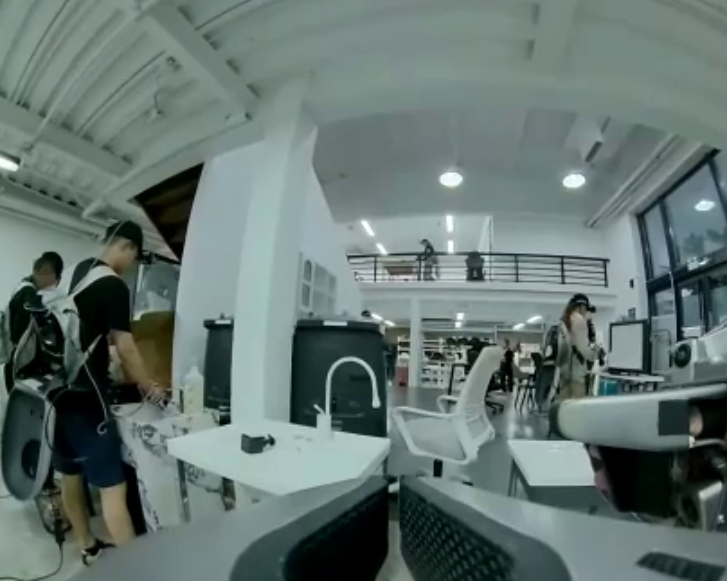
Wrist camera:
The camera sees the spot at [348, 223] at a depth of 7.28 m.
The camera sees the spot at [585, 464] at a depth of 0.66 m.
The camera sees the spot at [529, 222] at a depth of 6.08 m.
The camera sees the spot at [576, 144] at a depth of 4.13 m.
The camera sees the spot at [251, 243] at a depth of 1.45 m.
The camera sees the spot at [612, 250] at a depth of 5.18 m.
